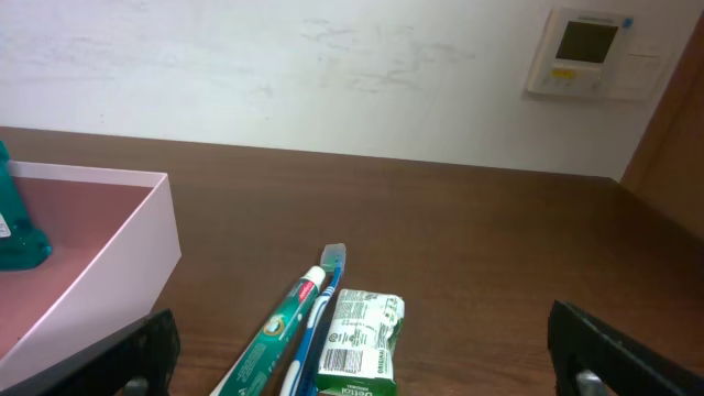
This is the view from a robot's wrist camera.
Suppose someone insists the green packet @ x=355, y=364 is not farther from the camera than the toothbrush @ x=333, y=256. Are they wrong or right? right
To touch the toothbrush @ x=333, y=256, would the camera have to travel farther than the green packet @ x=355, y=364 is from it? yes
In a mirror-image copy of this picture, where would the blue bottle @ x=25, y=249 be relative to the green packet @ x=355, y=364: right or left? right
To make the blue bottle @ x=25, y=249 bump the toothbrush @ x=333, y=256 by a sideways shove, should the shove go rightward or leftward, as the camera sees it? rightward
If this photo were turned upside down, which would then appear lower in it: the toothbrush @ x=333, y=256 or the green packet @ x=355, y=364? the toothbrush
